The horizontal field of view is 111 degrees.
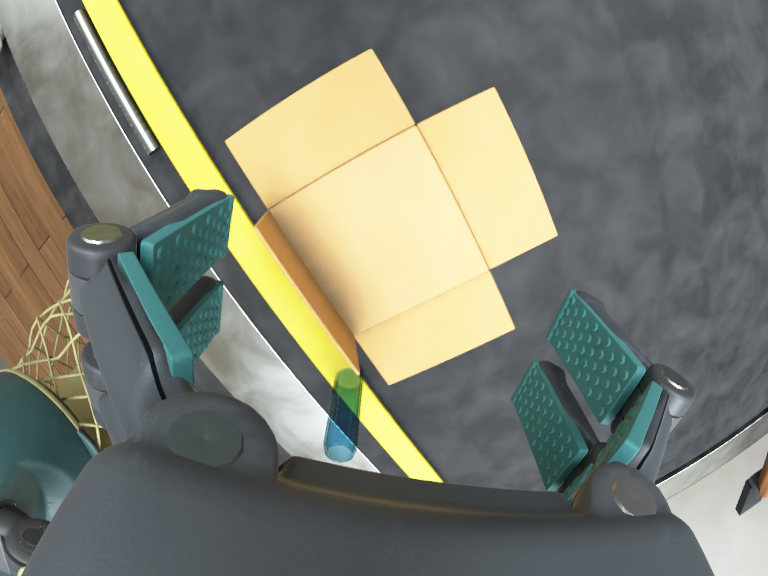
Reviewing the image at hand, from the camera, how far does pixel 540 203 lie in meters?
0.29

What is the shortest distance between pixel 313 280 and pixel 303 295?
0.172 feet

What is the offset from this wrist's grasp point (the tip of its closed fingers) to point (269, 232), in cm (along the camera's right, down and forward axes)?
(-8.0, -4.5, 13.0)

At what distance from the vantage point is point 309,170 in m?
0.28

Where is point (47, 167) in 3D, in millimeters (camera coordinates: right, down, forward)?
(-417, -149, 348)

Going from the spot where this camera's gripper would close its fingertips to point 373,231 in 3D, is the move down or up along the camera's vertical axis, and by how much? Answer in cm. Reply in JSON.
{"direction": "up", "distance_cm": 5.1}

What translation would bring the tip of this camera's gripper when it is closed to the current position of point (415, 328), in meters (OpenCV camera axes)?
(0.025, 0.027, 0.210)

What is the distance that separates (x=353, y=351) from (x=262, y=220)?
0.12 meters

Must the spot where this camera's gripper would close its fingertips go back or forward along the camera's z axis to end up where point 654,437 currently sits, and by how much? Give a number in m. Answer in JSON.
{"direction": "back", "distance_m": 0.070}

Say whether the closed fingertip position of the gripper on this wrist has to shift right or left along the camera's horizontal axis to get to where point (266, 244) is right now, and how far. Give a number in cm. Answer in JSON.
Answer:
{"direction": "left", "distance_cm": 7.6}

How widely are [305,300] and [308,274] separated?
0.05 metres

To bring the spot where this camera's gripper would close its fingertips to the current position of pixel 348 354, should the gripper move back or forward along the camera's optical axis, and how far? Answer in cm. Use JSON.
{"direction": "forward", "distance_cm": 15.4}

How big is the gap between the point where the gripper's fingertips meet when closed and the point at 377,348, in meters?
0.23

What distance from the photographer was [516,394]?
141 millimetres

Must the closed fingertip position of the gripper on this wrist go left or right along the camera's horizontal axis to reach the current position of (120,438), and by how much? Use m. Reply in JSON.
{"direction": "left", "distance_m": 0.058}

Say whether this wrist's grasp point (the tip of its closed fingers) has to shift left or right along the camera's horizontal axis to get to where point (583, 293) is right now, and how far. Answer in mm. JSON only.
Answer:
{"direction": "right", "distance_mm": 64}

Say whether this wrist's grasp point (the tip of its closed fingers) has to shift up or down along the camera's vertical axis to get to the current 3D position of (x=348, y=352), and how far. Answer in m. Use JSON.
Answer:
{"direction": "down", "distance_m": 0.040}

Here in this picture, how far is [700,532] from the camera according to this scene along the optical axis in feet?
4.77

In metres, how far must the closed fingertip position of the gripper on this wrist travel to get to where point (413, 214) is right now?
0.18

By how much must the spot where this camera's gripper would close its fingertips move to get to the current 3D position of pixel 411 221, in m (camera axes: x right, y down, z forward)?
(0.019, -0.058, 0.167)
